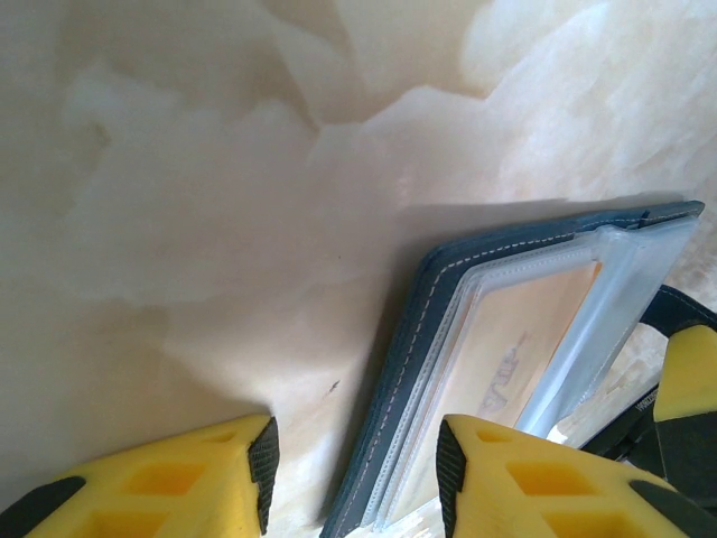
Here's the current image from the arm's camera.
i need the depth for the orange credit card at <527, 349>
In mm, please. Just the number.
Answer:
120
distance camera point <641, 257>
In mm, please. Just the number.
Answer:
138
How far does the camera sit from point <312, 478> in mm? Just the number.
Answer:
115
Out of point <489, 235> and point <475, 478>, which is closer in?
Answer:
point <475, 478>
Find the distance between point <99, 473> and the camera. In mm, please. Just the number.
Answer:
65
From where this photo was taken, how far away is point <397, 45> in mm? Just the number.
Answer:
62
